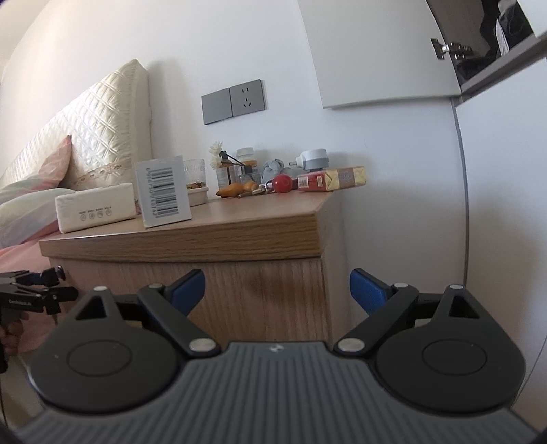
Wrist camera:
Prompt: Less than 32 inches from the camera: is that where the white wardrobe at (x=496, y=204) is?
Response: yep

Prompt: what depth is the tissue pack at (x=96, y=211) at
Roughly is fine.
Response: From the lens, the tissue pack at (x=96, y=211) is about 32 centimetres away.

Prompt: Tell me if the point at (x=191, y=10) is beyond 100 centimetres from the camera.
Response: nope

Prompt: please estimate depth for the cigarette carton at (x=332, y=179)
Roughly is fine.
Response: In this image, the depth of the cigarette carton at (x=332, y=179) is roughly 26 centimetres.

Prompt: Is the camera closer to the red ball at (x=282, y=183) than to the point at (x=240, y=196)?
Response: yep

